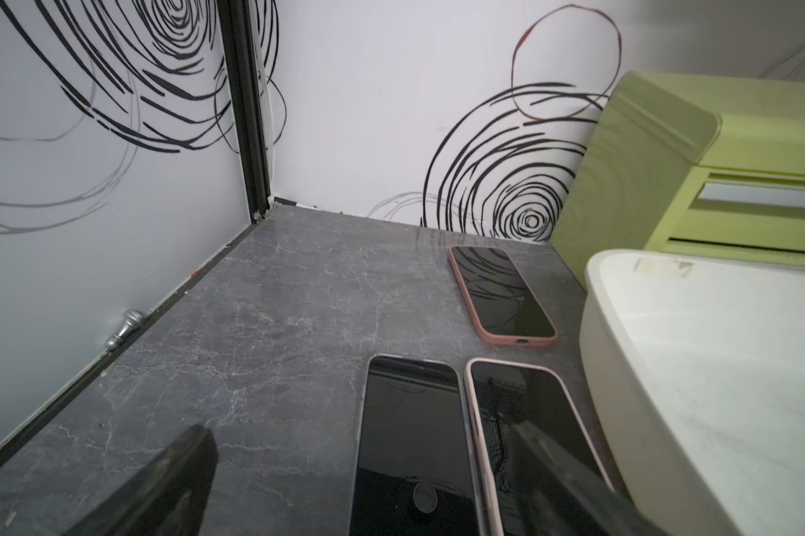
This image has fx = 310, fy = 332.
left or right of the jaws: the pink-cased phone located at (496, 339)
The pink-cased phone located at (496, 339)? right.

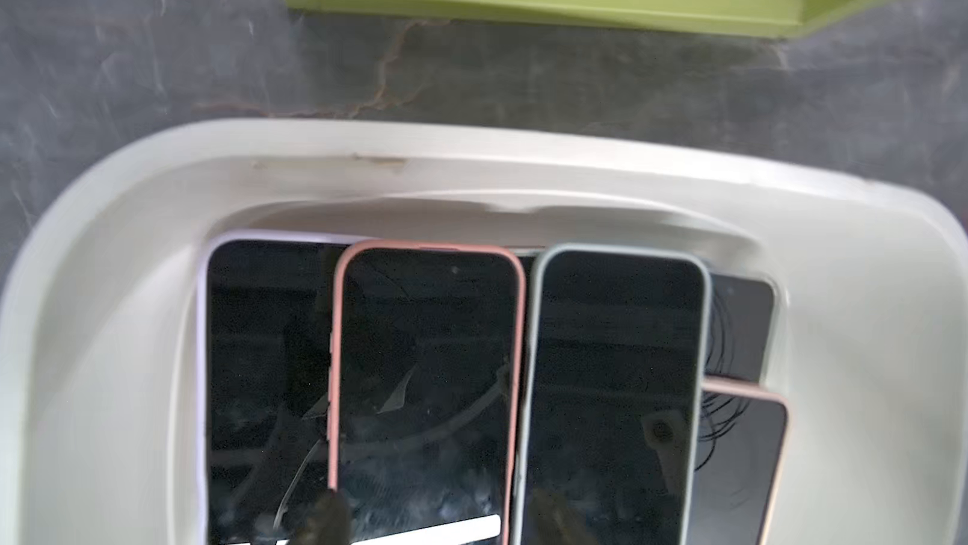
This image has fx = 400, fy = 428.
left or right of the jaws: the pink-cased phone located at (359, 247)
The pink-cased phone located at (359, 247)? left.

